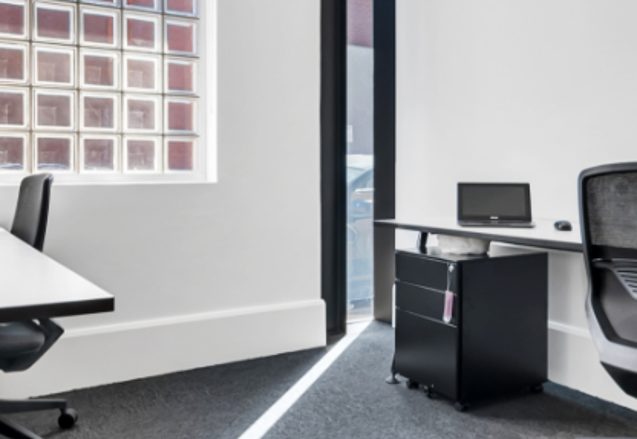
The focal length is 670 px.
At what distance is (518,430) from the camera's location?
2584mm

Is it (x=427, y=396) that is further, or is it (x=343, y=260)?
(x=343, y=260)

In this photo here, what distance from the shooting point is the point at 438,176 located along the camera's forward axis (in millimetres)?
3745

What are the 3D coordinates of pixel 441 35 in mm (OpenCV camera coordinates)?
(685, -1030, 3669)

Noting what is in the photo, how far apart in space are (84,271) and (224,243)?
0.69m

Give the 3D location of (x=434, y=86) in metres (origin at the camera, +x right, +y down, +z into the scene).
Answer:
(0.65, -0.76, 3.74)

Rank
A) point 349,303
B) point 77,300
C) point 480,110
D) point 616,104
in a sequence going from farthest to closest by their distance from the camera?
point 349,303
point 480,110
point 616,104
point 77,300

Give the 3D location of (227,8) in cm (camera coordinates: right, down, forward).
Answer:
(-46, -107, 328)

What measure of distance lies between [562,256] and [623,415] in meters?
0.72

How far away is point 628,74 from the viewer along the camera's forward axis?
2.77 m

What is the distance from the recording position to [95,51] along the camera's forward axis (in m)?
3.05

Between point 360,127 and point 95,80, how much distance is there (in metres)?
1.61

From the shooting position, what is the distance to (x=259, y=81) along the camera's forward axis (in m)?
3.41

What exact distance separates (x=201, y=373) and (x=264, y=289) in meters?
0.55

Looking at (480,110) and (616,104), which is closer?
(616,104)

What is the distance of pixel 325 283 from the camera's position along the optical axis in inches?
154

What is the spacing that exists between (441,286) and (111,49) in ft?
6.12

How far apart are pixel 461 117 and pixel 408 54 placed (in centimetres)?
61

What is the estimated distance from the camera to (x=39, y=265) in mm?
1481

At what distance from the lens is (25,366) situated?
2.01 metres

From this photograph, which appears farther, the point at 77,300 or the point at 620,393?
the point at 620,393

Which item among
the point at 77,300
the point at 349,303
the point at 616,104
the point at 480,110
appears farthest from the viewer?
the point at 349,303

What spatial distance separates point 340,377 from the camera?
317 cm
